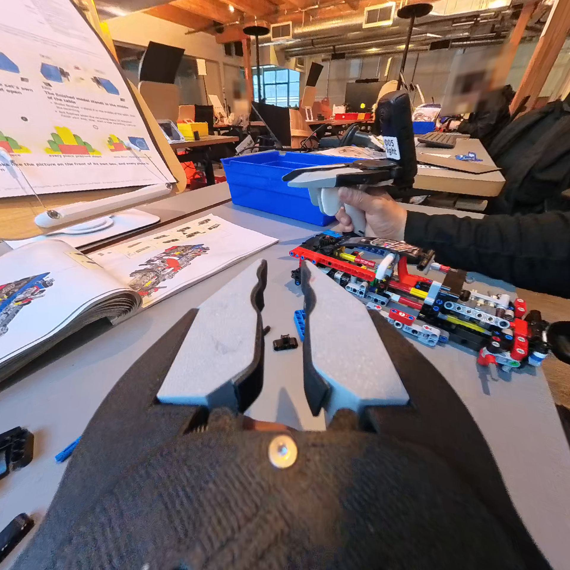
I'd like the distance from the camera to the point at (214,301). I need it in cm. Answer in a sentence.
The point at (214,301) has a depth from the camera of 9.8 centimeters.

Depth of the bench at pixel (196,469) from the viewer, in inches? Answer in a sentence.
From the lens, the bench at pixel (196,469) is about 1.9 inches away.

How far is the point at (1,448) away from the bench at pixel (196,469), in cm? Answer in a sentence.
The real-world distance between the point at (1,448) and the bench at pixel (196,469) is approximately 20.5 centimeters.

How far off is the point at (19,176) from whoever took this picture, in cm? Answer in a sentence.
Along the camera's viewing axis, the point at (19,176) is 30.6 centimeters out.

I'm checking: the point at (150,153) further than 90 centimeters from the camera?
No

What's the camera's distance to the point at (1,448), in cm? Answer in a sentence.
The estimated depth of the point at (1,448) from the camera is 15.2 centimeters.

